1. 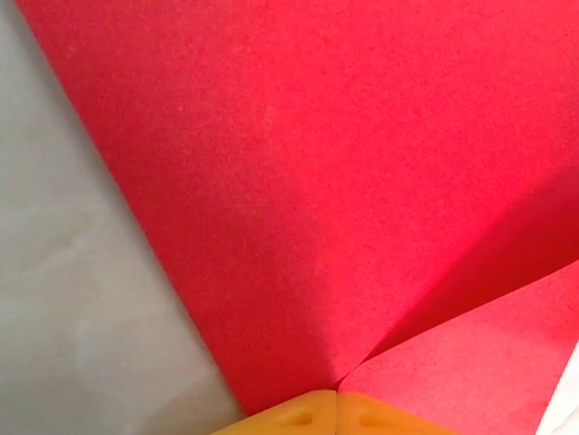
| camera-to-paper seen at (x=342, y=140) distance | 82 mm |
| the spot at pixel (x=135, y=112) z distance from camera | 66 mm |
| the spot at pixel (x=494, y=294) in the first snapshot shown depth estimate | 109 mm |
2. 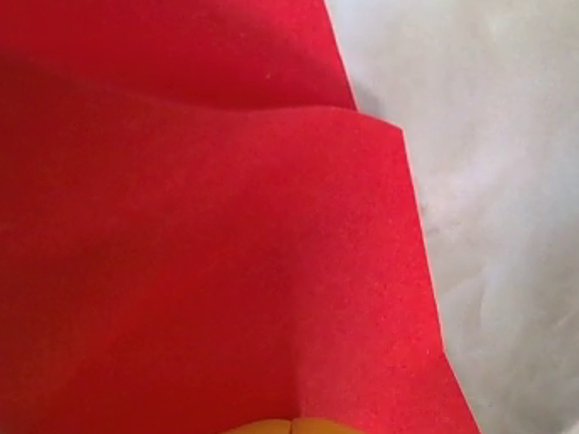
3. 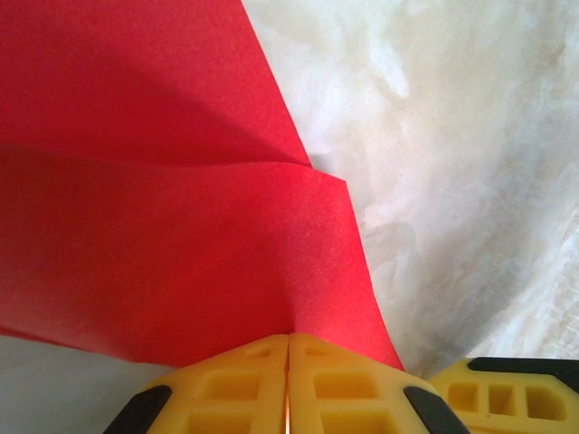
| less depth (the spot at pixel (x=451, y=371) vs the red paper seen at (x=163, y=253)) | The red paper seen at (x=163, y=253) |
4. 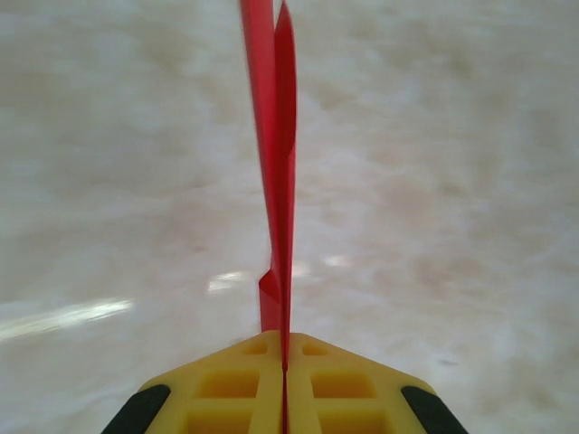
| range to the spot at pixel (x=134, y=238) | 227 mm |
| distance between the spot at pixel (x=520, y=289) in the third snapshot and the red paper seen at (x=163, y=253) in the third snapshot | 189 mm |
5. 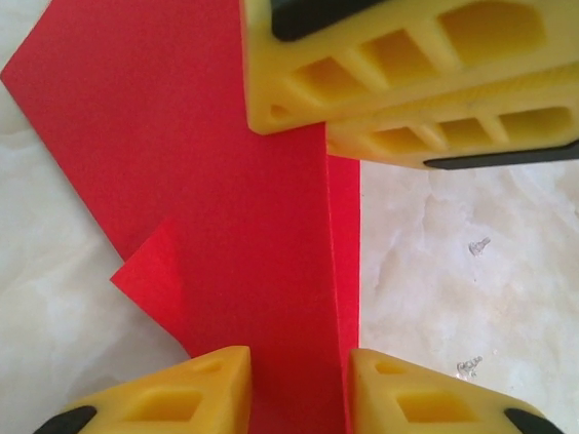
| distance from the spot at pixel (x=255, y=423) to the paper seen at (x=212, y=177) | 67 mm |
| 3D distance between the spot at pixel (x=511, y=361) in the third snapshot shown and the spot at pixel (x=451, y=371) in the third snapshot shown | 20 mm |
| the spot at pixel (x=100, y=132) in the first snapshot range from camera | 64 mm |
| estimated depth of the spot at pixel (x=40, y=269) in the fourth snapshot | 207 mm |
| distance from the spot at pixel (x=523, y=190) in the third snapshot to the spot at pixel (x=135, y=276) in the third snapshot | 152 mm |
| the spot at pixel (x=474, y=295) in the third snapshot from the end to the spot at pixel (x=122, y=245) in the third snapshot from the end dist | 145 mm |
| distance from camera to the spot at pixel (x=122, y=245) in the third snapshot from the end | 59 mm |
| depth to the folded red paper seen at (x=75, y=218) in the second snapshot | 63 mm |
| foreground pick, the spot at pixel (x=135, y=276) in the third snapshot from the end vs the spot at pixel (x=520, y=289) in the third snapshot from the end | The spot at pixel (x=135, y=276) in the third snapshot from the end |
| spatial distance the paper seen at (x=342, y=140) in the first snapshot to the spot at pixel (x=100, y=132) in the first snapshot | 35 mm |
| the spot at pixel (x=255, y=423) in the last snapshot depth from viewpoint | 107 mm |
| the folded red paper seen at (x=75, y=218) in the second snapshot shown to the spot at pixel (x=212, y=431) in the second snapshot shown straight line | 34 mm |
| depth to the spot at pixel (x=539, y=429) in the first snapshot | 133 mm |
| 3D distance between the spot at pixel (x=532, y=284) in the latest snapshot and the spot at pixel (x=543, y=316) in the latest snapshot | 14 mm |
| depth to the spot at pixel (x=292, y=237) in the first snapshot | 81 mm |
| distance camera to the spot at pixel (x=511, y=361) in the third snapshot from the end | 120 mm |
